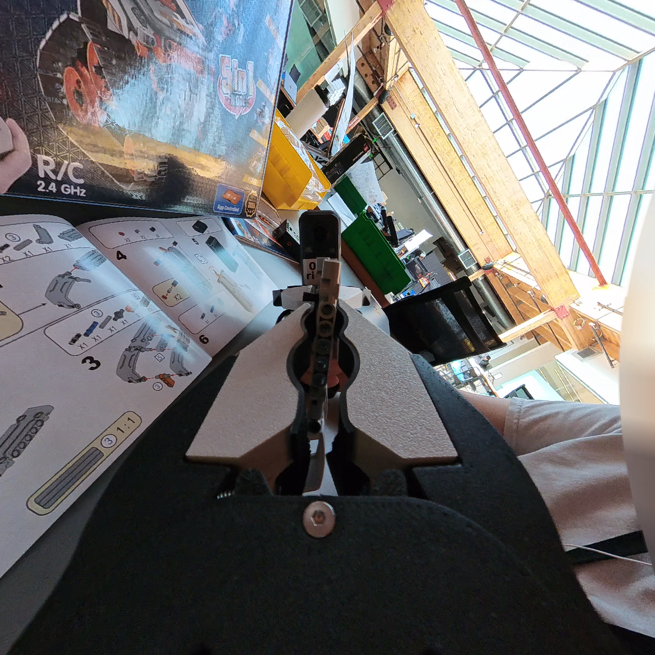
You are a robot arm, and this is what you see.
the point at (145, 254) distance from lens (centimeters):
21
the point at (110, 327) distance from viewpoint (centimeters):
15
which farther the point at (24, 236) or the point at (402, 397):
point at (24, 236)
